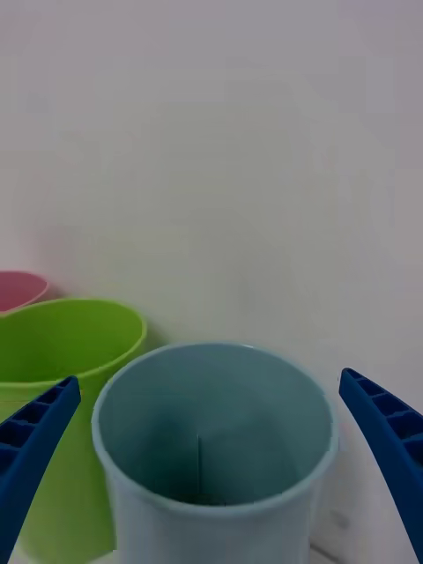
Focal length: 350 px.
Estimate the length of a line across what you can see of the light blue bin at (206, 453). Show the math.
Physical size ≈ 13.7 cm
Opposite edges: (97, 453), (335, 453)
Size in pixels = 335 - 97 = 238 px
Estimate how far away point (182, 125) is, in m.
0.313
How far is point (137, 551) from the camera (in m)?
0.217
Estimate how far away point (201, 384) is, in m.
0.323
